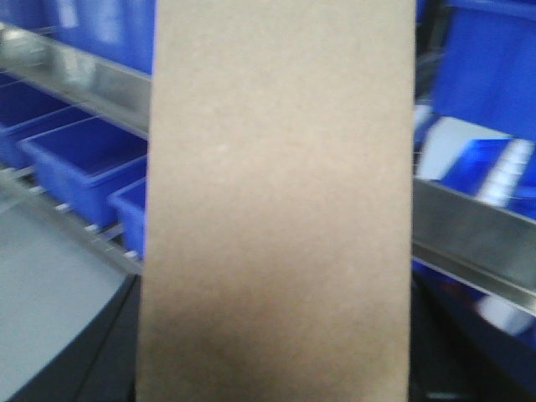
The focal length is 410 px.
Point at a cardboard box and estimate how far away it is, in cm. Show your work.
Pixel: (276, 202)
Opposite edges: (147, 198), (410, 203)
Size in pixels = √((410 - 147)² + (203 - 198)²) = 263 px
Actual size ≈ 5.3 cm
Depth = focal length × actual size / size in pixels = 410 × 5.3 / 263 = 8.3 cm
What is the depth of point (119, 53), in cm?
70.6
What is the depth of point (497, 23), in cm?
55.2
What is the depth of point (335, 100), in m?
0.083
